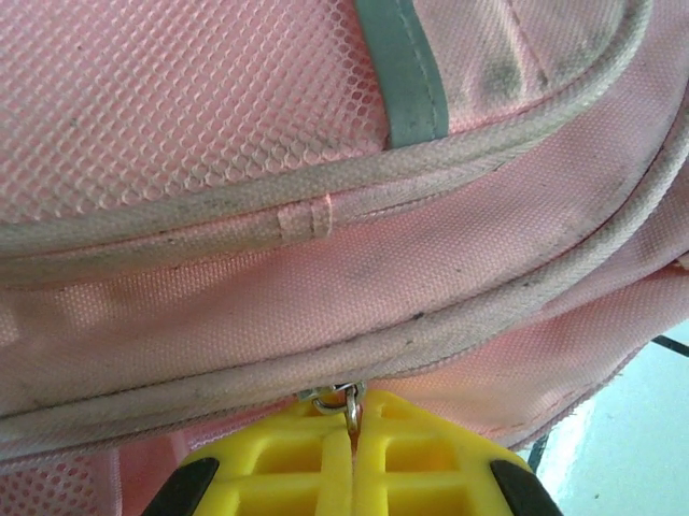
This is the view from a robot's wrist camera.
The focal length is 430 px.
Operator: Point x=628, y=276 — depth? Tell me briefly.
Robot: Somewhere near 0.085 m.
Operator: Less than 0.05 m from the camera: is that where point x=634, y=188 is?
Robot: no
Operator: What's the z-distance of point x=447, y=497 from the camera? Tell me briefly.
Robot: Around 0.059 m.
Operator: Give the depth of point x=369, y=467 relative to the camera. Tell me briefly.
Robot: About 0.064 m from the camera.
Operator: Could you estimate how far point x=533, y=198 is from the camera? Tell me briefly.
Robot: 0.075 m, roughly.
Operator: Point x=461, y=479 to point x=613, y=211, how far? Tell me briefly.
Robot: About 0.054 m.
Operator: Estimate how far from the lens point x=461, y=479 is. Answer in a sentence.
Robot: I'd say 0.060 m.
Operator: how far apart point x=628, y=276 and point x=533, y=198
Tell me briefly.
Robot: 0.030 m or so.
